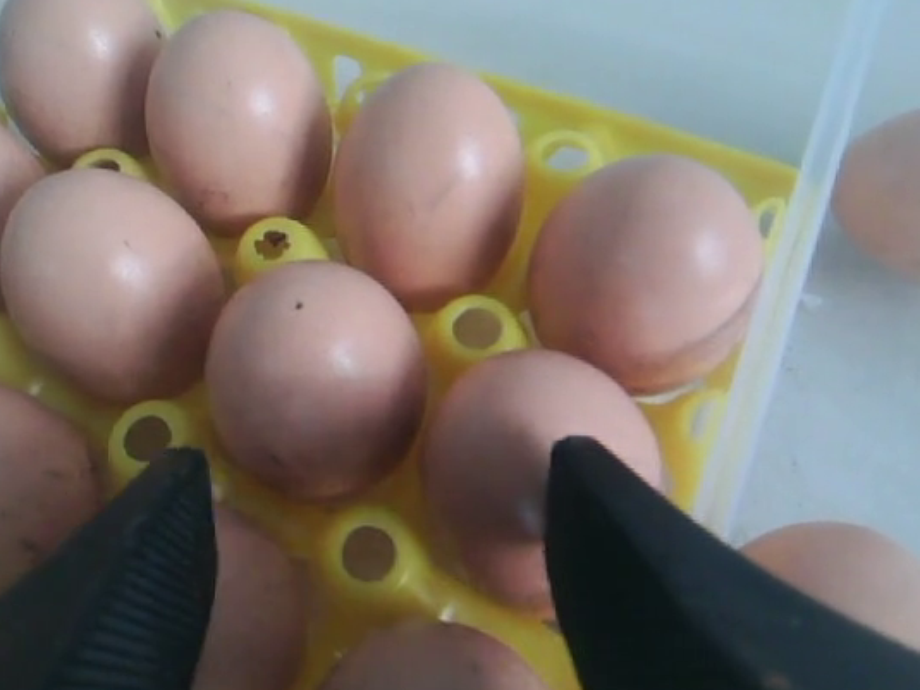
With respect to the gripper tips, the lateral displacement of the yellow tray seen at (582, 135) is 4.7 centimetres to the right.
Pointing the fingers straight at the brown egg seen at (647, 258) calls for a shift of 4.7 centimetres to the right and 2.4 centimetres up.
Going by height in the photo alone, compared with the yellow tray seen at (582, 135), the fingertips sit lower.
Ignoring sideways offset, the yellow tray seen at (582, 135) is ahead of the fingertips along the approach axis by 8.5 centimetres.
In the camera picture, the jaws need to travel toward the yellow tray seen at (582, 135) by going up.
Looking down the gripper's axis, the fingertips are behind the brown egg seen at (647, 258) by 3.7 centimetres.
